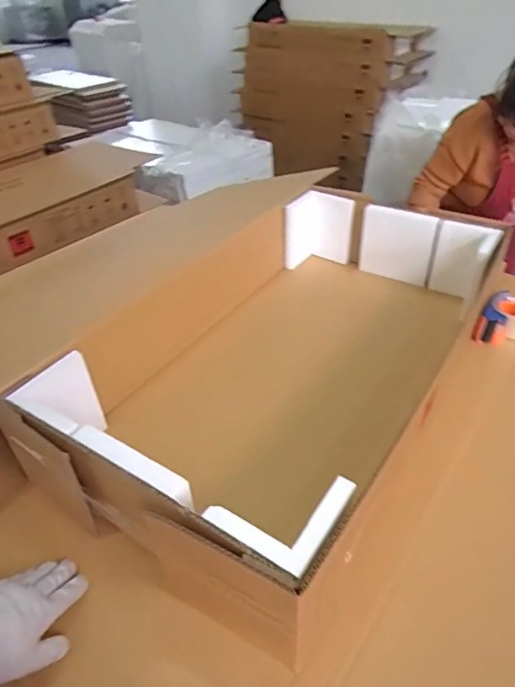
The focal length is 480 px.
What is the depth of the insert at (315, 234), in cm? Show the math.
Edge pixels: (352, 199), (286, 267)
True size ≈ 24.1 cm
Size in the image = √((352 - 286)² + (267 - 199)²) = 95 px
Depth = focal length · true size / size in the image = 480 · 24.1 / 95 = 121.8 cm
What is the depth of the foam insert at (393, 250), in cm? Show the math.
Edge pixels: (361, 237), (432, 252)
True size ≈ 17.2 cm
Size in the image = √((432 - 361)² + (252 - 237)²) = 73 px
Depth = focal length · true size / size in the image = 480 · 17.2 / 73 = 113.1 cm
